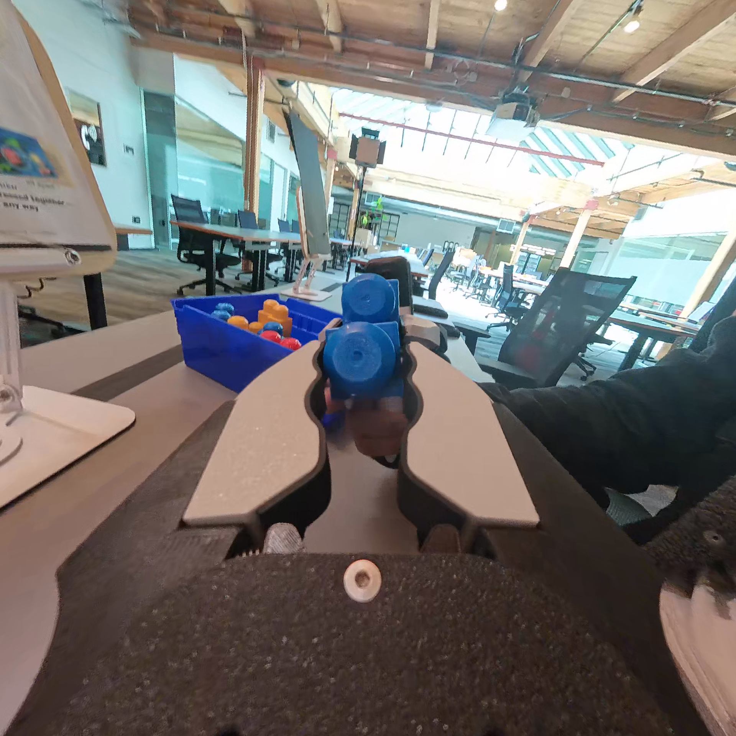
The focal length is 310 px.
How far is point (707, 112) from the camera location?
3.754 metres

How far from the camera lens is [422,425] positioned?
0.277 ft

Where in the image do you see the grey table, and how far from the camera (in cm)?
(119, 458), 29.4 cm

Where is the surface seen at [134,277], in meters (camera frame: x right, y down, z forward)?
(-2.814, -1.087, 3.720)

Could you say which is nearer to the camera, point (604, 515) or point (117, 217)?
point (604, 515)

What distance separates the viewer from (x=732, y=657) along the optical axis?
0.710 ft

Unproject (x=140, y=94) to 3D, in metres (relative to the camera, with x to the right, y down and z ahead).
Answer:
(-3.527, -4.253, 4.795)

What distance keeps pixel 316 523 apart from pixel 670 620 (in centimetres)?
29.8

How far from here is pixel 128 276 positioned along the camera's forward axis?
371.8 centimetres

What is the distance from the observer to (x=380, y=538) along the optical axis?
0.267 metres

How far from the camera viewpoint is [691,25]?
9.392 ft

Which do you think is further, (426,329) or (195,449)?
(426,329)

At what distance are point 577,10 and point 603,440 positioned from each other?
4736 mm

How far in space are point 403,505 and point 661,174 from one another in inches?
295.96

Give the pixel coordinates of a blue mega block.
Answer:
[358,350]

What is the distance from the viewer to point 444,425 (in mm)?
85

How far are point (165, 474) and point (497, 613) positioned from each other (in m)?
0.070

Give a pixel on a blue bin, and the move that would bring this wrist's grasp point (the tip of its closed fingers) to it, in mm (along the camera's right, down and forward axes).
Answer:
(223, 352), offset (-197, -11, 279)

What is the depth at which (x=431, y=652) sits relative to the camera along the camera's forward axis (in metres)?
0.042

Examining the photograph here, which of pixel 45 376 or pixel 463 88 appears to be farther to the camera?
pixel 463 88
